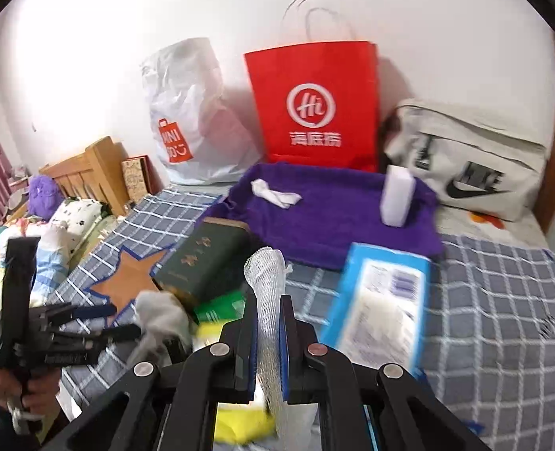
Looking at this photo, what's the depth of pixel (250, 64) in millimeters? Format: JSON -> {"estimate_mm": 385}
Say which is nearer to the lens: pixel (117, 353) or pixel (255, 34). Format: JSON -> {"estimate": "pixel (117, 353)"}
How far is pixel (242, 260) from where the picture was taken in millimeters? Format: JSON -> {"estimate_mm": 304}
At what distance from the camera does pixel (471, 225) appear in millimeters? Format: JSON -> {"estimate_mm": 330}
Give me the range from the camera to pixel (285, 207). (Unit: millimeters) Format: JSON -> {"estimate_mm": 417}
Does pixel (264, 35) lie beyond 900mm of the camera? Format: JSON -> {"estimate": false}
